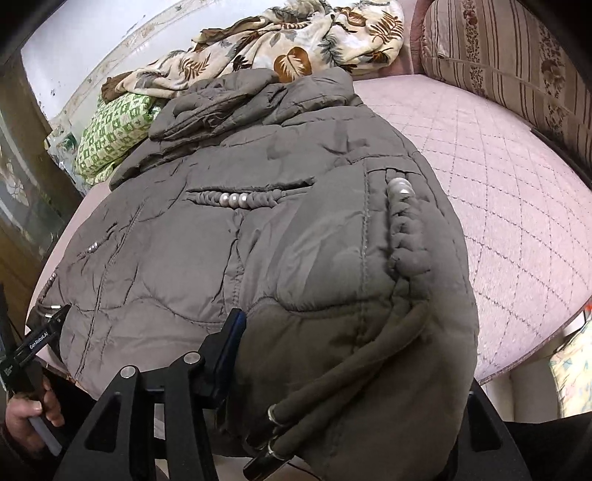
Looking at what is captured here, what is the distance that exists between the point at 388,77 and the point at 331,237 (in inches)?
26.30

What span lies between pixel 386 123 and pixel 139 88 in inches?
30.51

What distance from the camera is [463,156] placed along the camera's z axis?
6.46 inches

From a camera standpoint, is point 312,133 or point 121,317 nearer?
point 121,317

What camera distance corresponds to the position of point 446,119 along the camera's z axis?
0.739ft

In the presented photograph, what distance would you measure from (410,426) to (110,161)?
3.329 feet

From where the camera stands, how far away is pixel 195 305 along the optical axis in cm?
11.3

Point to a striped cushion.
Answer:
[518, 63]

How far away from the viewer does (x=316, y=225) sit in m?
0.100

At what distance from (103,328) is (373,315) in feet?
0.594

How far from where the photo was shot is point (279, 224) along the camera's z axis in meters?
0.125

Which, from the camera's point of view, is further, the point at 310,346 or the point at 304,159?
the point at 304,159

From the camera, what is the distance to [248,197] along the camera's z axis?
15.5cm

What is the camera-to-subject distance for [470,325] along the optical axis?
0.051 meters

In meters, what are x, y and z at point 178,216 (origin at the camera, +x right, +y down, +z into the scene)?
(-0.094, -0.032, 0.170)

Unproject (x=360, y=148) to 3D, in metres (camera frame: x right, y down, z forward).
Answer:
(0.047, -0.074, 0.141)

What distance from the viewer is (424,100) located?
0.288 metres

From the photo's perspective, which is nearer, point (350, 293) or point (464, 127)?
point (350, 293)
